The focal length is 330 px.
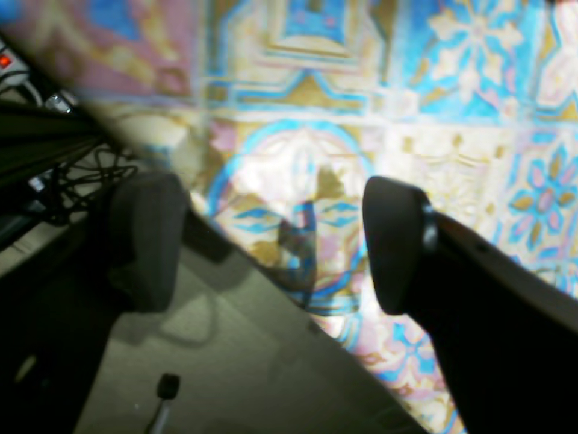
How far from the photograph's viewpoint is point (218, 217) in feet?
0.455

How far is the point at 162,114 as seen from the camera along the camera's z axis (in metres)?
0.118

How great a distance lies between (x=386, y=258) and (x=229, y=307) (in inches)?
41.42

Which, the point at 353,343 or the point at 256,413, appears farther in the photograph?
the point at 256,413

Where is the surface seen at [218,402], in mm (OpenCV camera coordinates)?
(-253, 661, 1154)

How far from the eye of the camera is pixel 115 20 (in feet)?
0.346

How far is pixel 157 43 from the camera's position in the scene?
0.112 metres

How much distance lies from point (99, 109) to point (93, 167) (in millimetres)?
792

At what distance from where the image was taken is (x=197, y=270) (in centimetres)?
101.0

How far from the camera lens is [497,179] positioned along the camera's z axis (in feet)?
0.674

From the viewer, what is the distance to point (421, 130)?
17.3 cm

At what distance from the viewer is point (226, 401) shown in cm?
116.6

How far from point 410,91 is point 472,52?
43 mm

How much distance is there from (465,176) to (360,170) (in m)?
0.071

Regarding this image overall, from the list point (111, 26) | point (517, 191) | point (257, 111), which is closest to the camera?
point (111, 26)

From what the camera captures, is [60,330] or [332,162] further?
[332,162]

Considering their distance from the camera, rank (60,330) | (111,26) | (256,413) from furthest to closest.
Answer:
(256,413)
(111,26)
(60,330)

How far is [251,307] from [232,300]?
7.3 cm

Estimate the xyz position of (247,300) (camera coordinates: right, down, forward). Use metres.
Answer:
(-0.141, 0.280, 1.101)

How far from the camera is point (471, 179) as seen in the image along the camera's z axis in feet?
0.643

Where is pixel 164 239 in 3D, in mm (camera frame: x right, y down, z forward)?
(-35, 6, 90)

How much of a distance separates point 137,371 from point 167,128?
111.7cm
